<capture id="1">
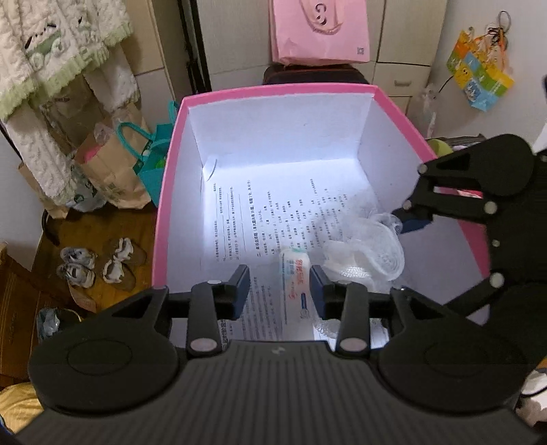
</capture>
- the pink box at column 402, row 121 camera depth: 8.1 inches
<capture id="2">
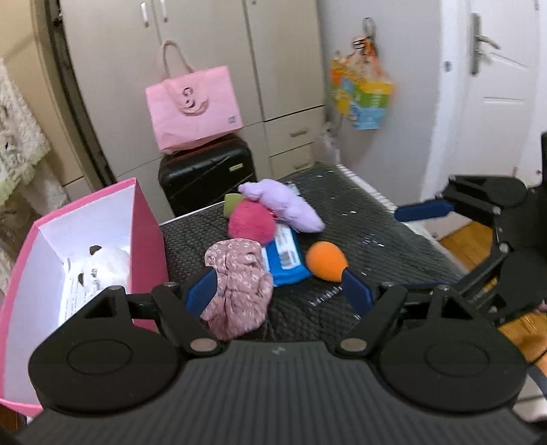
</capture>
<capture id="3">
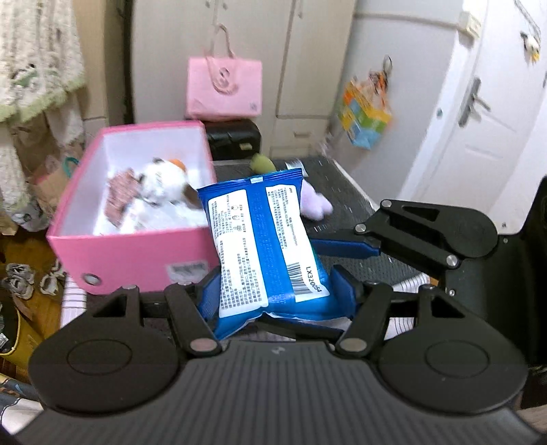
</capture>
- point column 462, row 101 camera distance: 28.4 inches
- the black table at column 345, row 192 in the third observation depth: 21.3 inches
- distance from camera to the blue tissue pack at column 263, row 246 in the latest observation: 5.9 inches
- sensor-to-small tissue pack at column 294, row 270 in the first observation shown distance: 7.6 inches
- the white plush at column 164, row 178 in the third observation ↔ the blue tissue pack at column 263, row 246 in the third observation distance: 11.5 inches
